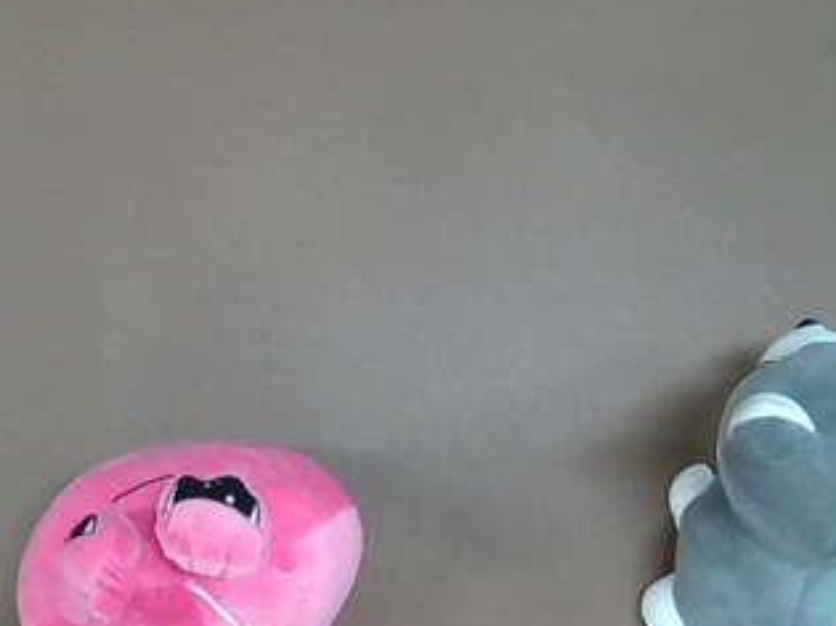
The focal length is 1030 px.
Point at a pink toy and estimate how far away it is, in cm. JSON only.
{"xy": [192, 571], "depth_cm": 47.3}
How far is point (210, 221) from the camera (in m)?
0.65
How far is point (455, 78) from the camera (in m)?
0.65
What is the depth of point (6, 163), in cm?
64.7
